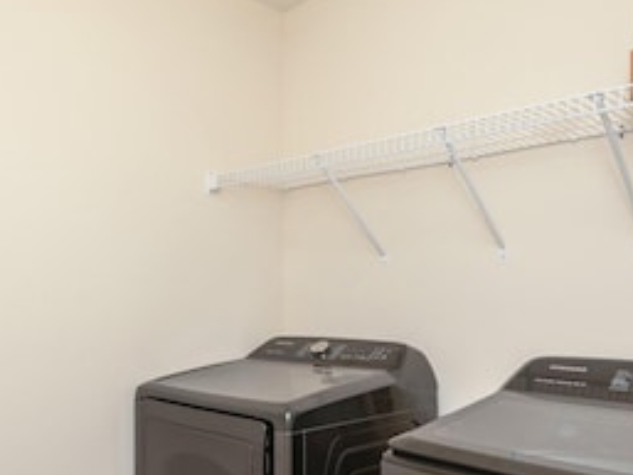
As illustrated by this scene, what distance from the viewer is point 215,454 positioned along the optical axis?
1.69 meters

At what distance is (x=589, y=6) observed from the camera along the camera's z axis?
200 cm

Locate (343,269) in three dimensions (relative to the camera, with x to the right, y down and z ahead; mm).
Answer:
(73, 141, 2460)

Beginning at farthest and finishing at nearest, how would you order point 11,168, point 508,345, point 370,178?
point 370,178
point 508,345
point 11,168

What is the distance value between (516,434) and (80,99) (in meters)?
1.58

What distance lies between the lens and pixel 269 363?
2291 millimetres

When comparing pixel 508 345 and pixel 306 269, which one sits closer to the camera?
pixel 508 345

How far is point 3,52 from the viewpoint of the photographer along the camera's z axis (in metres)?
1.74

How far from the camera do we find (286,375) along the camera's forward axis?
203 centimetres

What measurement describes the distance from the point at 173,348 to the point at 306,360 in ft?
1.64

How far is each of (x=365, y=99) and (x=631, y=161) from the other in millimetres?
919

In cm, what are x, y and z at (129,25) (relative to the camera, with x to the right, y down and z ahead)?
(-68, -73, 212)

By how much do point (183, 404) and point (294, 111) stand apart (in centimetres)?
141

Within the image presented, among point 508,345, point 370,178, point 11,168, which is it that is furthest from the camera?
point 370,178

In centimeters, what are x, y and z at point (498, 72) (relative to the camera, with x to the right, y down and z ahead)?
(53, -50, 214)

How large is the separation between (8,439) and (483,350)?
152cm

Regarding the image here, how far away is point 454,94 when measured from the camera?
7.31ft

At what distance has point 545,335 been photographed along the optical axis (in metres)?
1.97

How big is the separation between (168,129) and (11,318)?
919mm

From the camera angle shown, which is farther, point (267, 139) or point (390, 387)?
point (267, 139)

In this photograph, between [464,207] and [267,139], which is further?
[267,139]

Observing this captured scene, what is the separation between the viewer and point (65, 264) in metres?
1.83

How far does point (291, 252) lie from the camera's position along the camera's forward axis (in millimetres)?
2639
